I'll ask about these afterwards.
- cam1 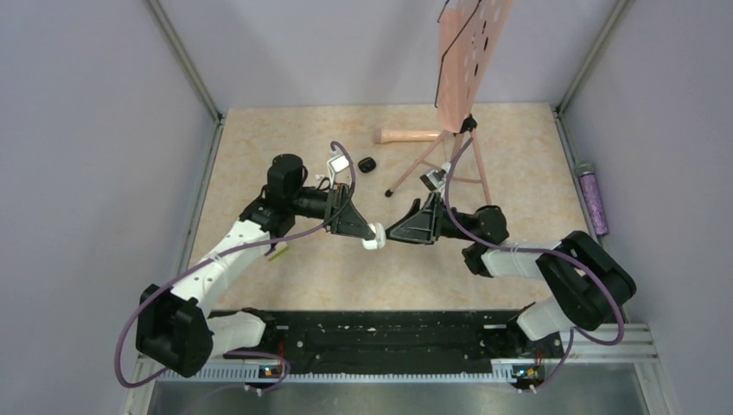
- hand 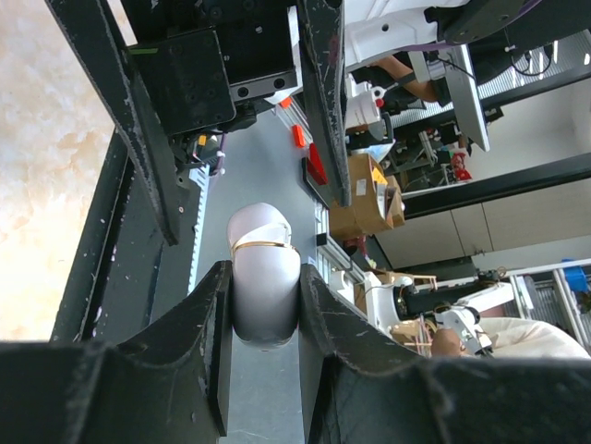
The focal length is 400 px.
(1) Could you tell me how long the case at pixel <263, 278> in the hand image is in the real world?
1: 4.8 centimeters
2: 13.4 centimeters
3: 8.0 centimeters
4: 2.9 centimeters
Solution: 1
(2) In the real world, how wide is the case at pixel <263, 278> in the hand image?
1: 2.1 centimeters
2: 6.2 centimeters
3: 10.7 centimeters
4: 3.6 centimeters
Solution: 1
